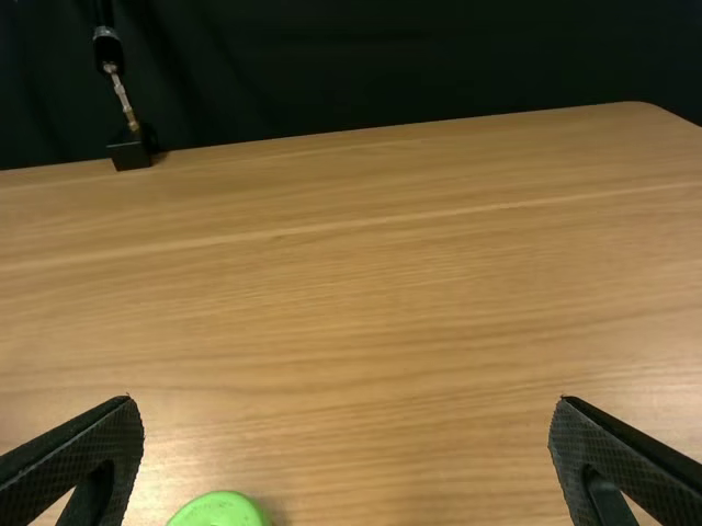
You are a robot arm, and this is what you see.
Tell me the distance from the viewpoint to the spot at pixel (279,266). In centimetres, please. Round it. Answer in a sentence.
The camera is separated from the spot at pixel (279,266) by 36cm.
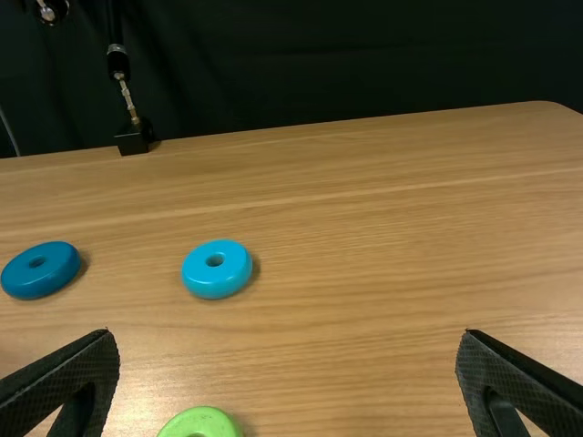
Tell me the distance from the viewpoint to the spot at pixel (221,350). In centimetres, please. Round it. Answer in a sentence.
The camera is separated from the spot at pixel (221,350) by 26cm.
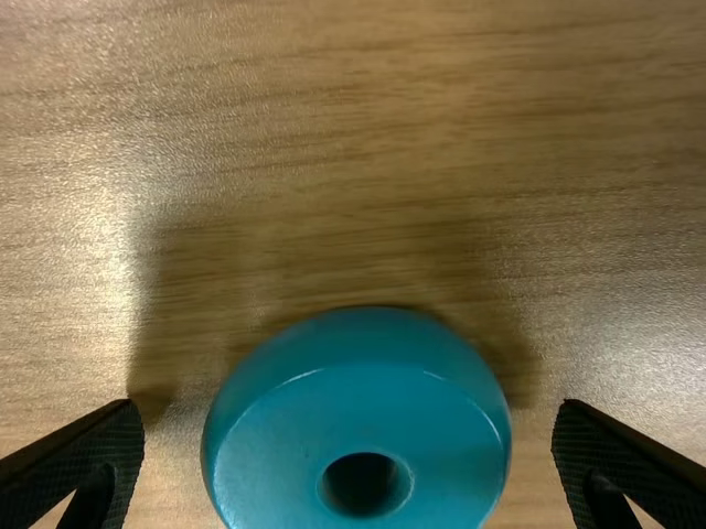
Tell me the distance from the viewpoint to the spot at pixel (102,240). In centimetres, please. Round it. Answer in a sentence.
The camera is separated from the spot at pixel (102,240) by 8cm.
